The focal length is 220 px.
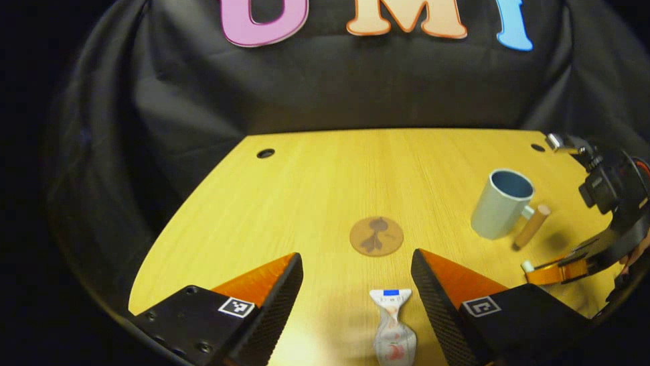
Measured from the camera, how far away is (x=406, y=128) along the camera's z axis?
611 millimetres

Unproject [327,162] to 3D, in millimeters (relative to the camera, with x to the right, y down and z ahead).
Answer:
(4, -54, 500)

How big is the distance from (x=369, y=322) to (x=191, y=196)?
467 mm

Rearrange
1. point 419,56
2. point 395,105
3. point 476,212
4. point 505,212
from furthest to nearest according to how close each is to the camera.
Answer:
point 395,105
point 419,56
point 476,212
point 505,212

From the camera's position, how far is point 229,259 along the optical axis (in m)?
0.296

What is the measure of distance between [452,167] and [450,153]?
71 mm

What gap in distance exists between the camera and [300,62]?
0.484m

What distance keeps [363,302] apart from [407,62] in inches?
23.91

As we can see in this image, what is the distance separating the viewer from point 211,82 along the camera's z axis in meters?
0.525

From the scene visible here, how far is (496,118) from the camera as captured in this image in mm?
529

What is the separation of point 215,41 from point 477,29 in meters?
0.759

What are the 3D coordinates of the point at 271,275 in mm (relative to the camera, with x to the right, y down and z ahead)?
(-33, 62, 113)

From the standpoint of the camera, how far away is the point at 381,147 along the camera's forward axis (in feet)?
1.748

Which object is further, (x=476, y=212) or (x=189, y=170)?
(x=189, y=170)

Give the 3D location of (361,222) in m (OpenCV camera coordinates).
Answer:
(0.055, 0.071, 0.325)

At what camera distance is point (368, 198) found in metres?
0.378

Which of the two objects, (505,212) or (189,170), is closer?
(505,212)

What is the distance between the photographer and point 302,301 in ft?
0.759

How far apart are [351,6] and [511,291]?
63.2 cm

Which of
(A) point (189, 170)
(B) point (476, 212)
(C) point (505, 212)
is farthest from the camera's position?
(A) point (189, 170)

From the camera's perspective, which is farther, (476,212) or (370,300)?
(476,212)

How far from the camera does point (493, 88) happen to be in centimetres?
44.8

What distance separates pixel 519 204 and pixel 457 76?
0.482 m
